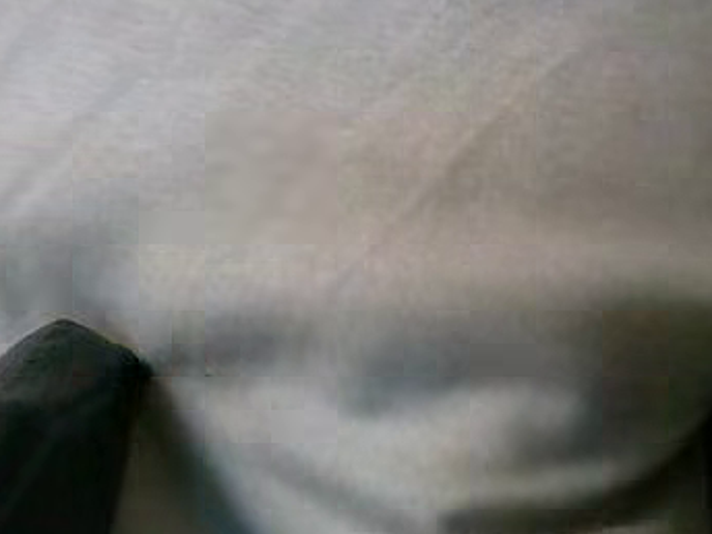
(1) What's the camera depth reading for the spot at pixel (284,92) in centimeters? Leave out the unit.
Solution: 7.5
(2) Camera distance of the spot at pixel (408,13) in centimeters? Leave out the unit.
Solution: 7.4
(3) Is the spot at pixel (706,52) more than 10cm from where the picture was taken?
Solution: No.
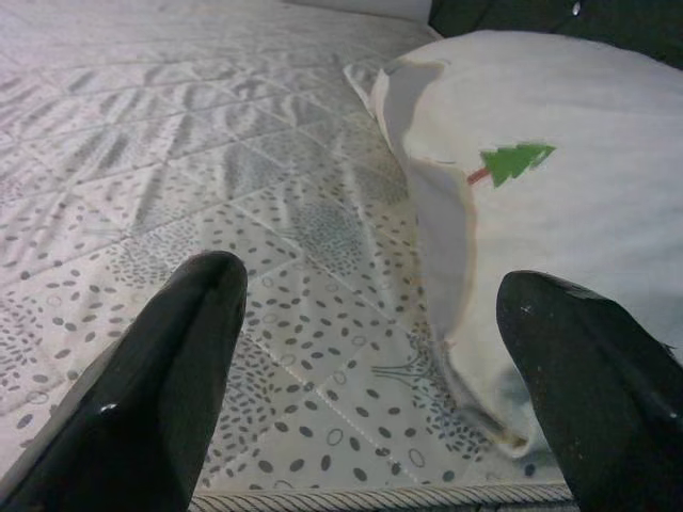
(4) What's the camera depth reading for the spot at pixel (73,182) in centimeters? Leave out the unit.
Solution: 41.6
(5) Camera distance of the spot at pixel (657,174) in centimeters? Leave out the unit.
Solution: 25.6
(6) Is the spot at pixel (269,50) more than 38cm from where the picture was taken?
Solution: Yes.
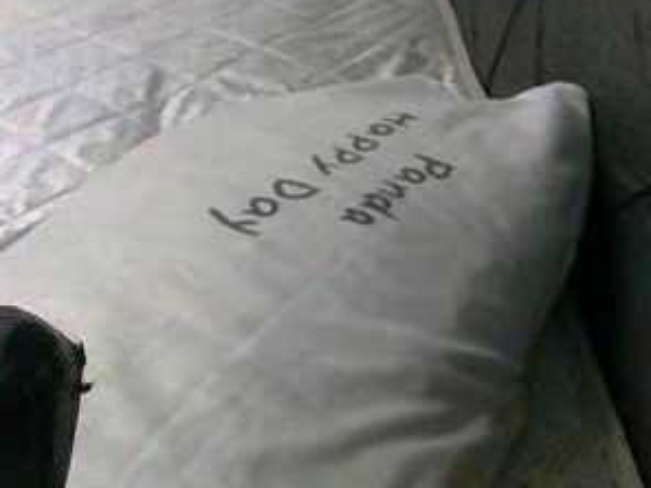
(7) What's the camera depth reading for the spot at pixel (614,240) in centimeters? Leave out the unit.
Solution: 55.3
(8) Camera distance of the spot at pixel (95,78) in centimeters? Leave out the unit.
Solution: 100.6
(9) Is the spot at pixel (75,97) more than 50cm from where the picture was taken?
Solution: Yes.
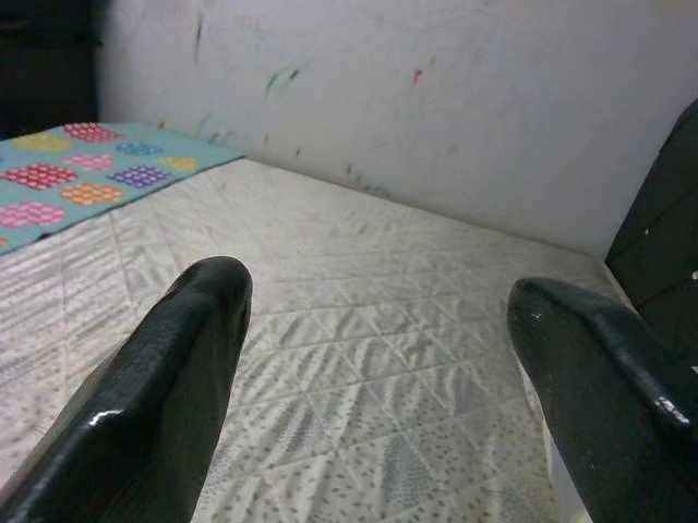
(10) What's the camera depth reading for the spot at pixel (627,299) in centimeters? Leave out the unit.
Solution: 116.2
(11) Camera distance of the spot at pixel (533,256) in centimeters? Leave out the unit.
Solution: 129.4
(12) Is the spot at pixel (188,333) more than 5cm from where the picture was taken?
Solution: Yes.
